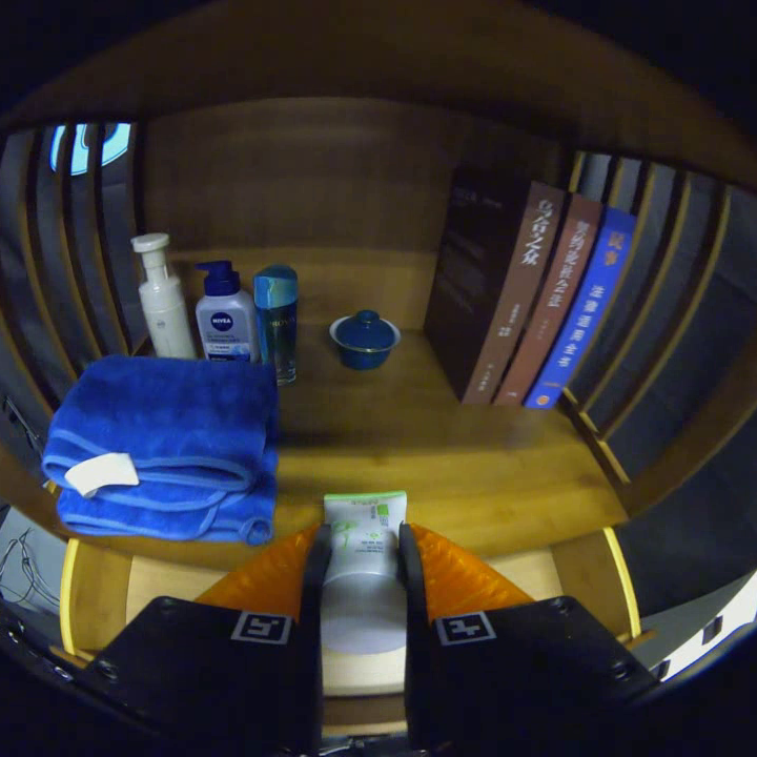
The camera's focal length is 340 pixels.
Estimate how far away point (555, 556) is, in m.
0.317
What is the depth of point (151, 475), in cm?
19.1
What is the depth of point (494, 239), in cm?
26.3
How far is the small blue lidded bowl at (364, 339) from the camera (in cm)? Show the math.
True size ≈ 7.2 cm
Edge pixels: (336, 352), (397, 328)
Size in pixels = √((397 − 336)² + (352 − 328)²) = 66 px
Distance from the camera = focal length × true size / size in pixels = 340 × 7.2 / 66 = 37.1 cm
